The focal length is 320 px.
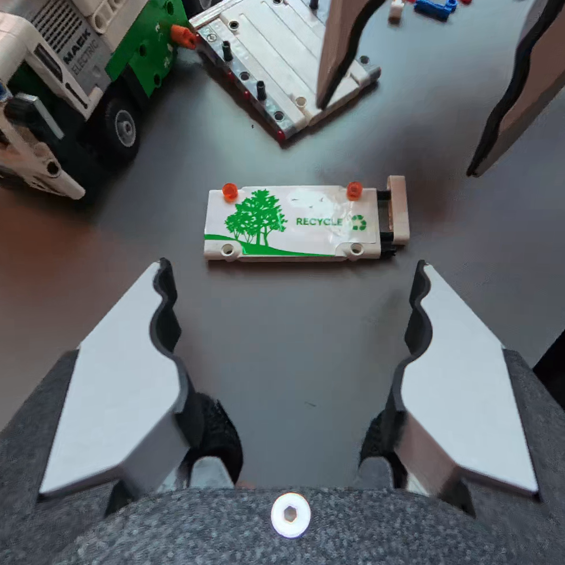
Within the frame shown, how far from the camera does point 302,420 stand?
0.142 metres

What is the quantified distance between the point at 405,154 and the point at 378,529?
18.3cm

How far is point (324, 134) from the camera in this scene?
7.44 inches

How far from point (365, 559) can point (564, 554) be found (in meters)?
0.032

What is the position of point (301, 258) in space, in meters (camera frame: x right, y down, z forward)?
(0.010, -0.012, 0.161)

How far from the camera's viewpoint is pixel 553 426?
64 millimetres

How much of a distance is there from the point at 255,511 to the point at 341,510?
0.044 feet

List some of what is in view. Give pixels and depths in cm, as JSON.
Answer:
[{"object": "white rectangular brick panel", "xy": [292, 223], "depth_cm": 16.4}, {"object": "smooth dark-grey worktop", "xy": [39, 283], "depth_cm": 17.1}, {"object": "white-and-green brick truck", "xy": [52, 49], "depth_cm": 13.3}, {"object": "short cream beam", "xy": [398, 209], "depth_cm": 16.3}, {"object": "ribbed white-and-grey plate", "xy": [278, 49], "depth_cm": 19.4}]

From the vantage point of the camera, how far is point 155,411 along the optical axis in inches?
2.76

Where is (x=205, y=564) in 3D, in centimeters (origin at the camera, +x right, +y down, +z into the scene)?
(-1.1, 3.9, 4.4)

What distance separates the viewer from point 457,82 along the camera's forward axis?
19.4cm

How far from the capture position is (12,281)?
17.2 cm

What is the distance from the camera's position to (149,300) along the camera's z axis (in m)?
0.107

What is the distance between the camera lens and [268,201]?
0.555ft
